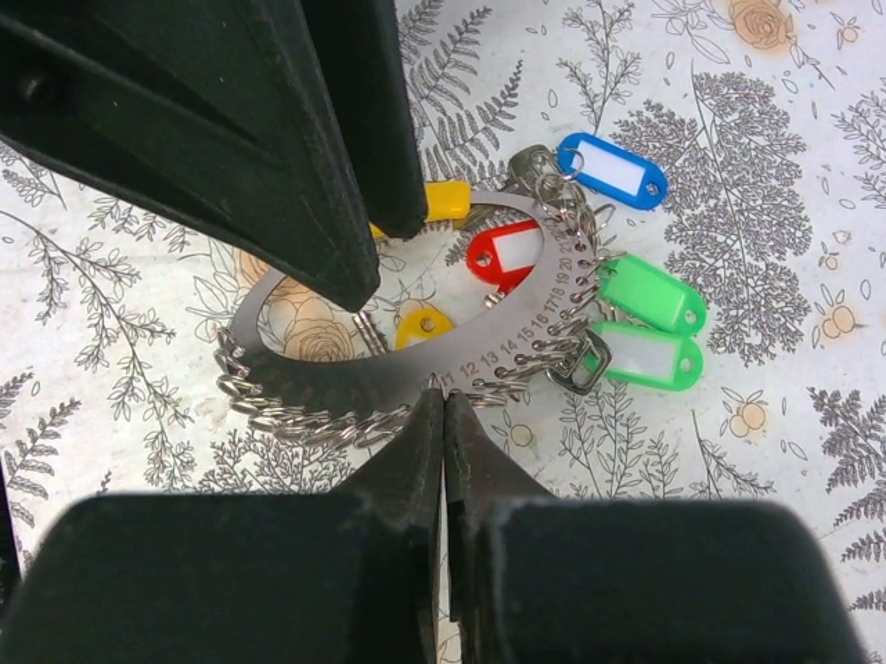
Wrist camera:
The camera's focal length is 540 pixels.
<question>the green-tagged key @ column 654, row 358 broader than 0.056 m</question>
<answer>No</answer>
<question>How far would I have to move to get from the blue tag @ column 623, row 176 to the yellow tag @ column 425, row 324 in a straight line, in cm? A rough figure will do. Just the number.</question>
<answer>10</answer>
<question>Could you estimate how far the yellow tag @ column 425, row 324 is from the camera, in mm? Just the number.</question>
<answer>207</answer>
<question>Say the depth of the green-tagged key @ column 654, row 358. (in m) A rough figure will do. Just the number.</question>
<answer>0.21</answer>
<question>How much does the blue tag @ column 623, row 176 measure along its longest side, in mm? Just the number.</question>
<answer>48</answer>
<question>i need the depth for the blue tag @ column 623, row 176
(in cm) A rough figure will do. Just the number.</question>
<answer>22</answer>
